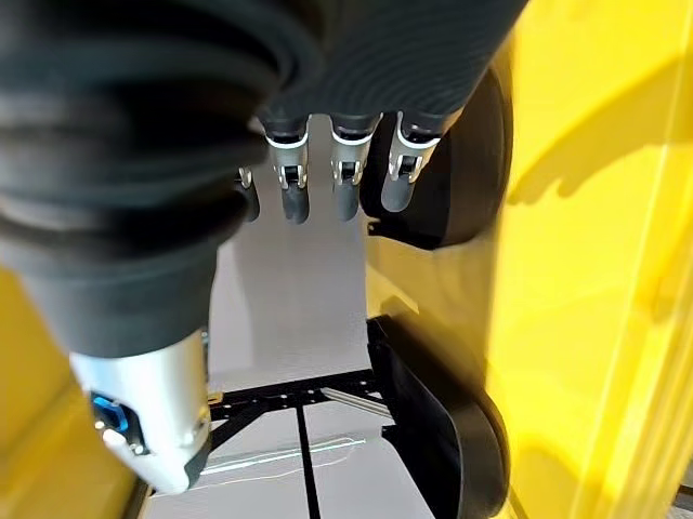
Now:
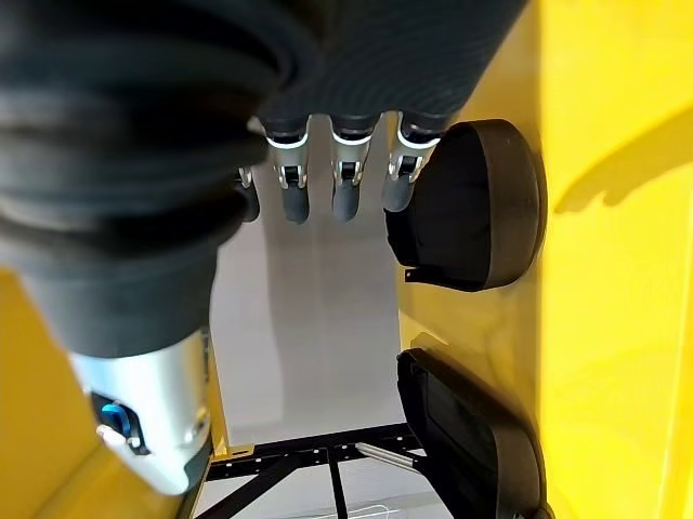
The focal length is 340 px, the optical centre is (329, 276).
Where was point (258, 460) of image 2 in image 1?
[227, 406]
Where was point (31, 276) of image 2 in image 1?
on the gripper
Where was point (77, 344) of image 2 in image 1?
on the gripper
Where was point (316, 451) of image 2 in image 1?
[284, 396]
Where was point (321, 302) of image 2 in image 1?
[289, 253]
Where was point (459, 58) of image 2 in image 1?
on the gripper
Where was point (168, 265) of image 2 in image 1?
on the gripper
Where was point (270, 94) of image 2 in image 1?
on the gripper
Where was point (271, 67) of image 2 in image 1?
on the gripper
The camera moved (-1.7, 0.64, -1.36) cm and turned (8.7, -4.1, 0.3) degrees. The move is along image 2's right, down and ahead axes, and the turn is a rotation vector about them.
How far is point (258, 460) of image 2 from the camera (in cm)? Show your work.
In image 1: (227, 406)
Lens distortion: small
Corrected for the turn = (227, 406) rotated by (-8.7, 4.1, -0.3) degrees = (247, 467)
Disparity in x = 247 - 258 = -11 px
Pixels from centre = 247 - 329 = -82 px
Depth = (focal length · move right - pixels from centre · move ahead) / disparity = (340 · (-1.7) - (-82) · (-1.36)) / (-11) = (-578 - 111.52) / (-11) = -689.52 / (-11) = 62.7 cm
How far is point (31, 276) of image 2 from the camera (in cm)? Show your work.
In image 1: it moves with the camera, so can't triangulate
Estimated depth ≈ 5.1 cm
